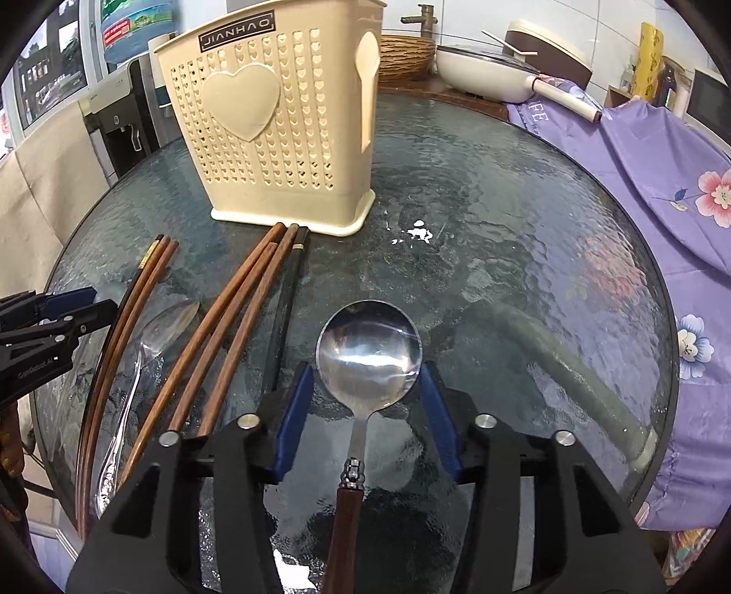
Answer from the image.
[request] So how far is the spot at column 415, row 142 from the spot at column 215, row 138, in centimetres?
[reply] Roughly 24cm.
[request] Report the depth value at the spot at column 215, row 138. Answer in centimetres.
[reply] Roughly 15cm.
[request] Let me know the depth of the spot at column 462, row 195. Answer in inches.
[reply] Roughly 9in.
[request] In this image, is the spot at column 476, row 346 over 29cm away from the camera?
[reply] No.
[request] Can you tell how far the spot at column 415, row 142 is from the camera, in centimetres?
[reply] Roughly 30cm.
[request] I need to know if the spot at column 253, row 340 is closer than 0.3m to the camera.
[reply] Yes.
